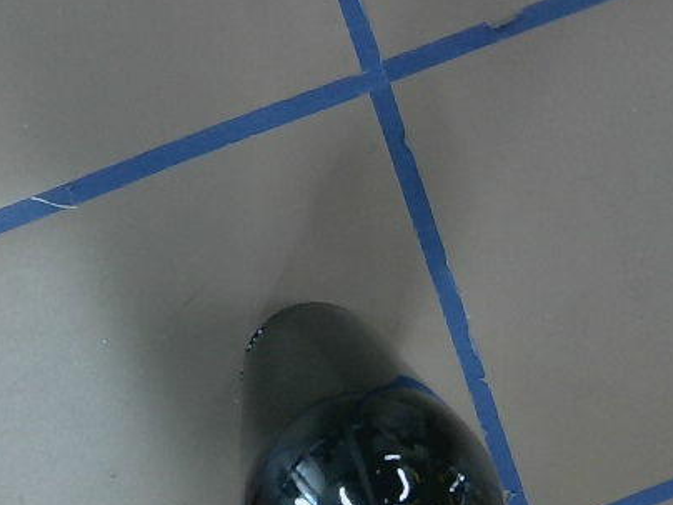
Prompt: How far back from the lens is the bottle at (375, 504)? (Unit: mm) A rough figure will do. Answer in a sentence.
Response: The camera sees the bottle at (375, 504) at a depth of 186 mm.

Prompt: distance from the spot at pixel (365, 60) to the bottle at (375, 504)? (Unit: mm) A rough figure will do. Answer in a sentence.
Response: Taking depth into account, the spot at pixel (365, 60) and the bottle at (375, 504) are 214 mm apart.

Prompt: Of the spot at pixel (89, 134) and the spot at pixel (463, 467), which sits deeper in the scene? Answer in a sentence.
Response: Of the spot at pixel (89, 134) and the spot at pixel (463, 467), the more distant from the viewpoint is the spot at pixel (89, 134).

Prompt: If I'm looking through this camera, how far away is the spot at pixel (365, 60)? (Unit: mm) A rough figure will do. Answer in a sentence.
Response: From where the picture was taken, the spot at pixel (365, 60) is about 344 mm away.

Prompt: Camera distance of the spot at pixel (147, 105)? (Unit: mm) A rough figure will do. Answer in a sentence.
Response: The picture puts the spot at pixel (147, 105) at a depth of 332 mm.

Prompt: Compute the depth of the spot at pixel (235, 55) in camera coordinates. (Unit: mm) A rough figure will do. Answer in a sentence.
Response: The distance between the lens and the spot at pixel (235, 55) is 335 mm.

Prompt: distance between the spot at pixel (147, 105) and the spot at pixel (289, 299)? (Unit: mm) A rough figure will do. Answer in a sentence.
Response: Taking depth into account, the spot at pixel (147, 105) and the spot at pixel (289, 299) are 105 mm apart.

